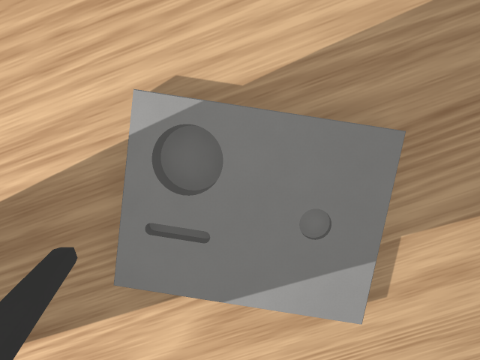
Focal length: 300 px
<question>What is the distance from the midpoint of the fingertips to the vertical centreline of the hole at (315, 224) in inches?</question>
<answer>1.2</answer>
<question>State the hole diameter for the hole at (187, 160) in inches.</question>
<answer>1.5</answer>
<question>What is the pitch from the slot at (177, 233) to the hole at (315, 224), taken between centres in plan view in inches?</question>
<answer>2.9</answer>
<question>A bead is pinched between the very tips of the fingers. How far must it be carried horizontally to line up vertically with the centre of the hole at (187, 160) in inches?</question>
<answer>1.7</answer>
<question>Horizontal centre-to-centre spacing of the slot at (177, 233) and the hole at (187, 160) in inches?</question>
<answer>1.6</answer>
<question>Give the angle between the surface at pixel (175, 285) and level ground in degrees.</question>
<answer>0</answer>
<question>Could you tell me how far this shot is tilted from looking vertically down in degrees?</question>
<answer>8</answer>
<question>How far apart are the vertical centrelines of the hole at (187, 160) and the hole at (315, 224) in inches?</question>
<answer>3.0</answer>
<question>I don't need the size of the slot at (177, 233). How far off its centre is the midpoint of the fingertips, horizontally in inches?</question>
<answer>2.0</answer>
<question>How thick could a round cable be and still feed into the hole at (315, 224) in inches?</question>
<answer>0.7</answer>
